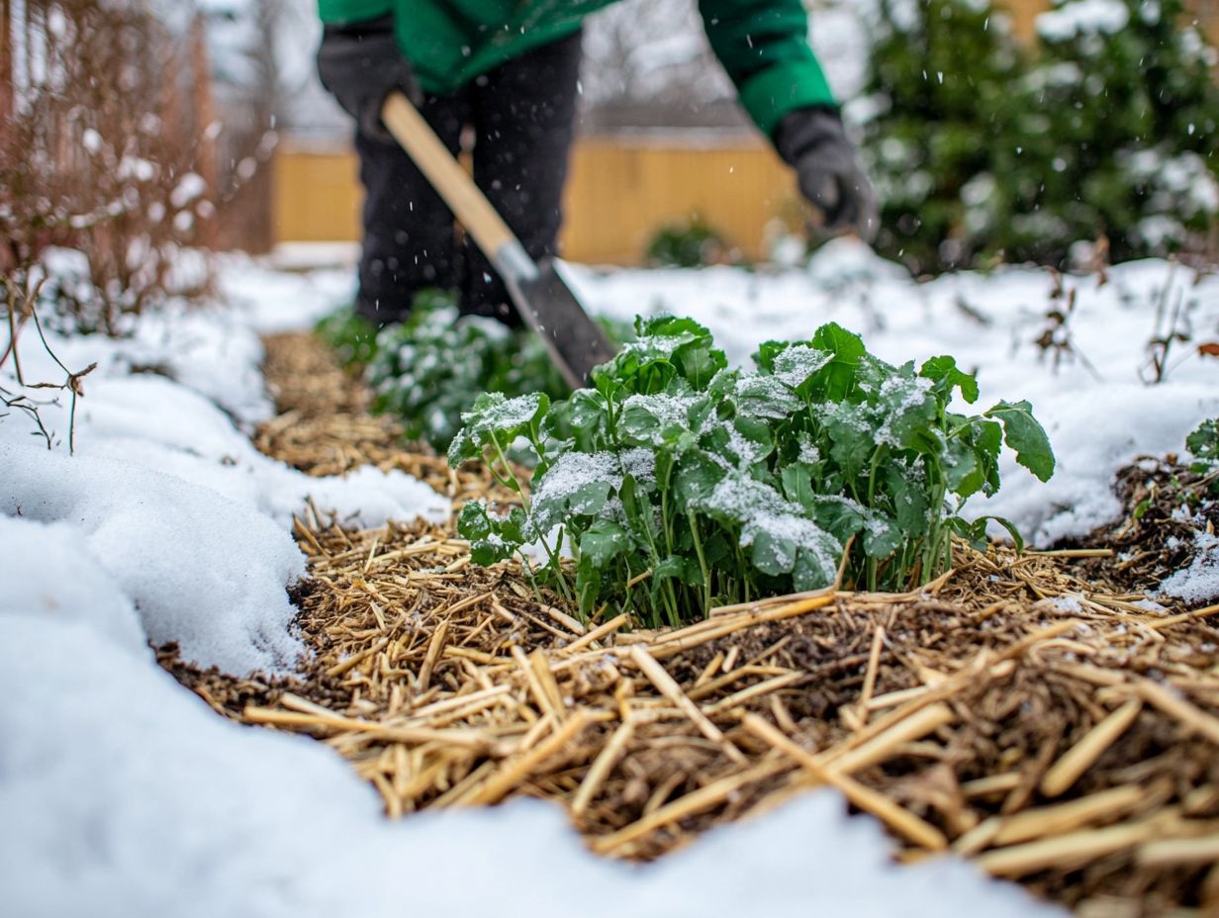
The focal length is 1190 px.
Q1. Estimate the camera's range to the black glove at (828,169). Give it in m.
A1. I'd estimate 1.507 m.

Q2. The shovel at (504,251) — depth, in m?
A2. Its depth is about 1.391 m.

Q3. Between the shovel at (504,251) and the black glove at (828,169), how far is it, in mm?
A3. About 433 mm.

